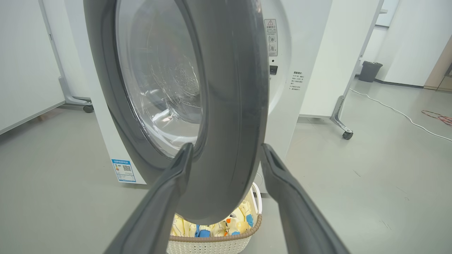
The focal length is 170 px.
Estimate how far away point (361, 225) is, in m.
0.581
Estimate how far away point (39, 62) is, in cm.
92.4
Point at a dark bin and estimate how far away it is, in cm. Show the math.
Location: (369, 71)
Endpoints: (367, 82), (373, 62)
Apparent size = √((373 - 367)² + (82 - 62)²) = 21 px
Physical size ≈ 27.9 cm
Distance = focal length × physical size / apparent size = 170 × 27.9 / 21 = 225.9 cm
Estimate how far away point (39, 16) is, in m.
0.884
